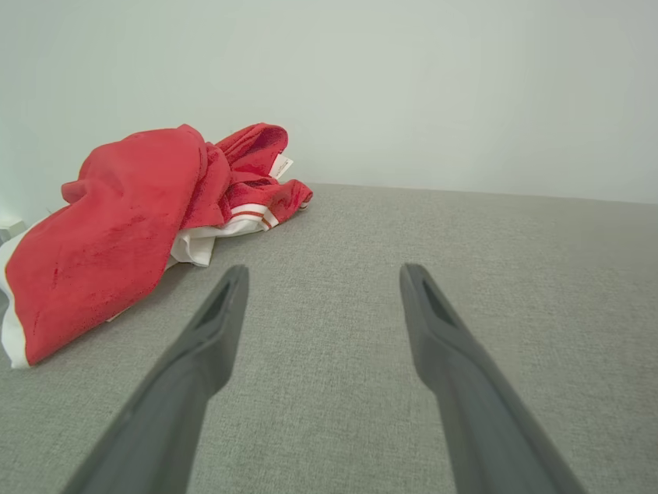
In this photo, of pixel [66, 358] and pixel [252, 251], the more distant one is pixel [252, 251].
Seen from the camera, pixel [568, 218] lies at a depth of 15.7 in.
Measured from the camera, pixel [501, 255] sits behind pixel [519, 376] by 4.1 in.
The estimated depth of pixel [475, 322] from the camera is 10.4 in.
